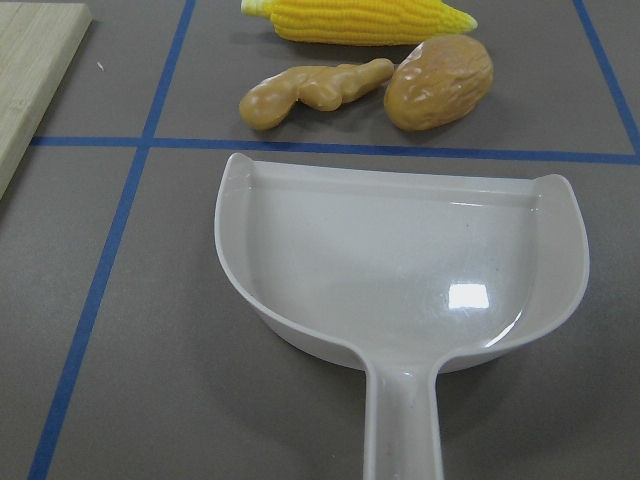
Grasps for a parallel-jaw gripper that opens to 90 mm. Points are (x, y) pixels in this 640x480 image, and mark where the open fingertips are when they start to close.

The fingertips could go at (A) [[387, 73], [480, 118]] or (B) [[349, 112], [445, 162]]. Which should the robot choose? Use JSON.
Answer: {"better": "A", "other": "misses"}

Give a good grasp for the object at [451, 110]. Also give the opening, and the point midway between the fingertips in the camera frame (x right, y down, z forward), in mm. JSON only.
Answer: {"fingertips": [[397, 61], [467, 127]], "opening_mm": 88, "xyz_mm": [87, -118, 367]}

